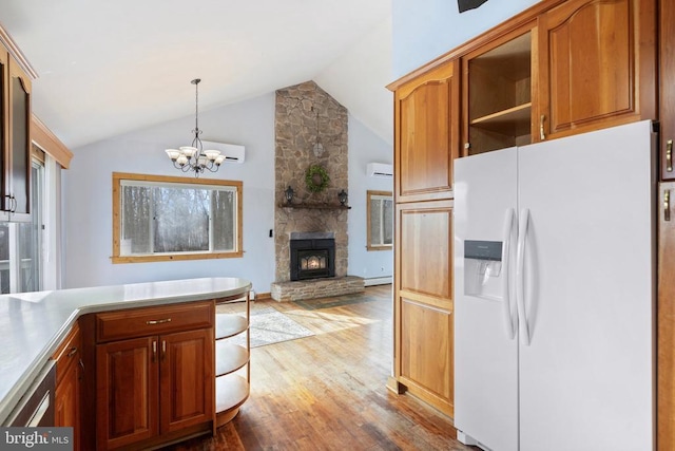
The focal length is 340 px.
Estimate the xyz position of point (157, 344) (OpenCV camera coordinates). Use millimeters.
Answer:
(-1034, 685, 1973)

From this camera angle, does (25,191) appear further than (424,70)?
No

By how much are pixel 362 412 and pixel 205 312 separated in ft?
4.45

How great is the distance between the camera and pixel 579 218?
1538 millimetres

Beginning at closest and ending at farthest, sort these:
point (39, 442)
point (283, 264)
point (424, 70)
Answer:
1. point (39, 442)
2. point (424, 70)
3. point (283, 264)

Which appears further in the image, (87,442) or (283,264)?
(283,264)

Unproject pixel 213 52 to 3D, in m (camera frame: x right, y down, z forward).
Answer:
(-1.21, -1.69, 3.35)

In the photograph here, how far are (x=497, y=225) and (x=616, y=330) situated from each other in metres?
0.69

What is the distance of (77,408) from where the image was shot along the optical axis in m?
1.72

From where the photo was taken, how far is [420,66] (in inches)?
101

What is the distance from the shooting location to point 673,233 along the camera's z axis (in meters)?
1.32

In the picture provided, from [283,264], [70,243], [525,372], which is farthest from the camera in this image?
[283,264]

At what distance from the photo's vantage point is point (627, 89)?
4.83 feet

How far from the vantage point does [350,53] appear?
5336 mm

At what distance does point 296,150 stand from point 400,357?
4784 mm

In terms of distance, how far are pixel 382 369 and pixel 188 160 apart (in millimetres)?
3899

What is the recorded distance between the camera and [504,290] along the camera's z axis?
1784 mm

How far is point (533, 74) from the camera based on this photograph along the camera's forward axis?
184 cm

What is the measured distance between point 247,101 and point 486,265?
5.44 m

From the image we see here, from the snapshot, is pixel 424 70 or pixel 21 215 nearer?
pixel 21 215

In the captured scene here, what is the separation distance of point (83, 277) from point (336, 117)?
5177 millimetres

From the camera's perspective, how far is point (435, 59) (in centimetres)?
238

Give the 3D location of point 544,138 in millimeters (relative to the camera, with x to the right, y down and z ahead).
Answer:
(1071, -447, 1772)
